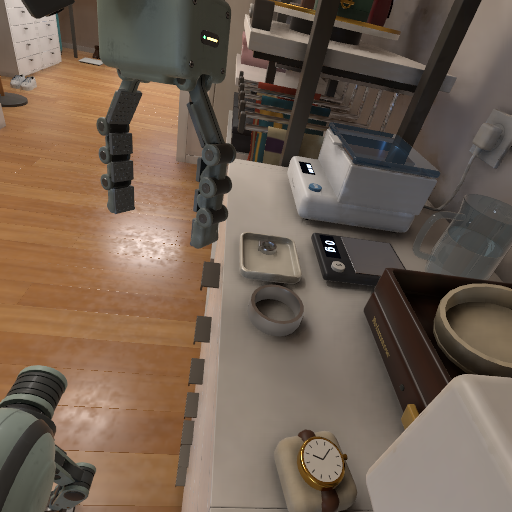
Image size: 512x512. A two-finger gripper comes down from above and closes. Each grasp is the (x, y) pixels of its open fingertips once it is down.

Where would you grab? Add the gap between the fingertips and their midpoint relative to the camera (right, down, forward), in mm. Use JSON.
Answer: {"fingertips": [[239, 302], [309, 325]], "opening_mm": 82, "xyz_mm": [21, 65, 384]}

